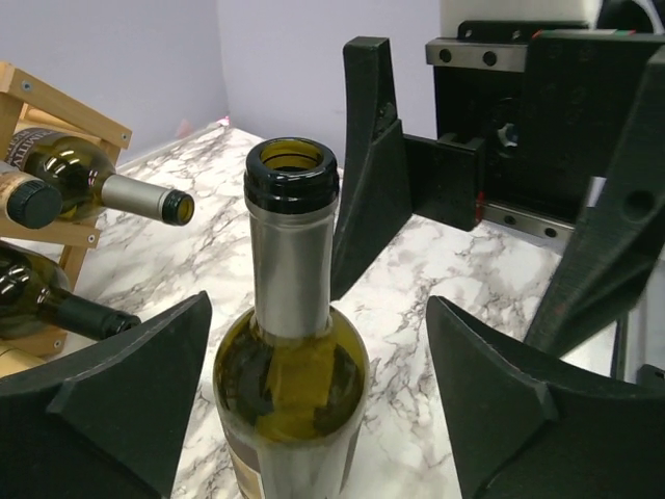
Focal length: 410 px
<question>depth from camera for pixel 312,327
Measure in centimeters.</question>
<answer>about 15.4 cm</answer>
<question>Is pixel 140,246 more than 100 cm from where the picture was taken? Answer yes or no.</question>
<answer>no</answer>
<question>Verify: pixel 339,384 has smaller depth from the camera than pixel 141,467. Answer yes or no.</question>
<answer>no</answer>
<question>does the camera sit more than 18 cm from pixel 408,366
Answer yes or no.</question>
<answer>yes</answer>
